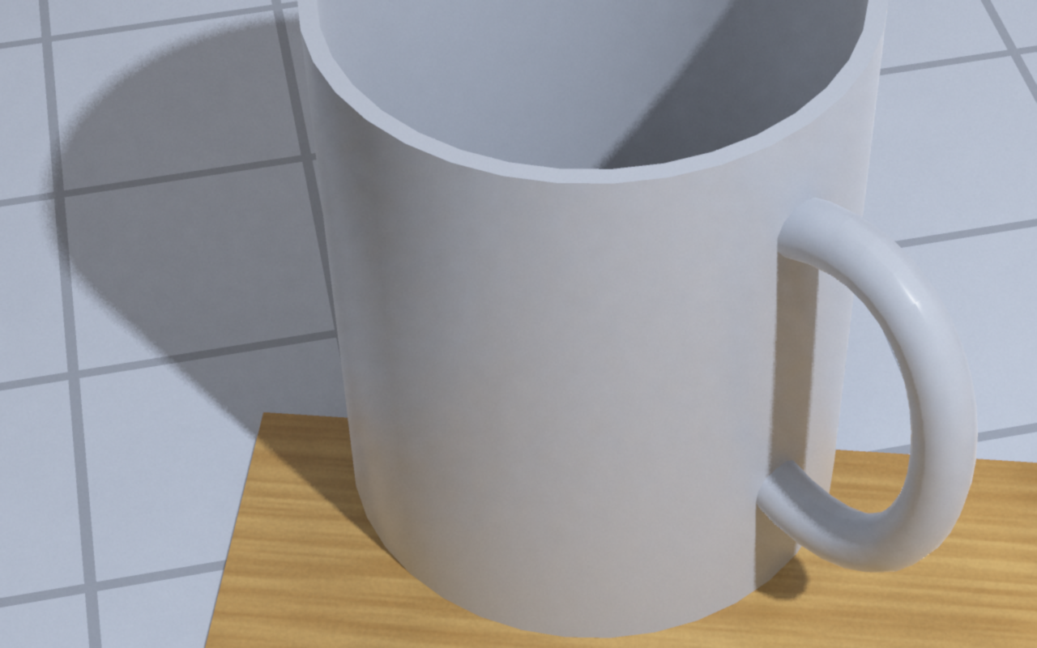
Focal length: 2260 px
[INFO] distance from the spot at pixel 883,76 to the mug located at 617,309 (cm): 18.5
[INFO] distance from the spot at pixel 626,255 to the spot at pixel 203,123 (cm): 19.1
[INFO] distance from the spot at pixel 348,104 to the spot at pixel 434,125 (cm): 8.3
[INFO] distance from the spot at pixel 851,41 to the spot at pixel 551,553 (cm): 9.9
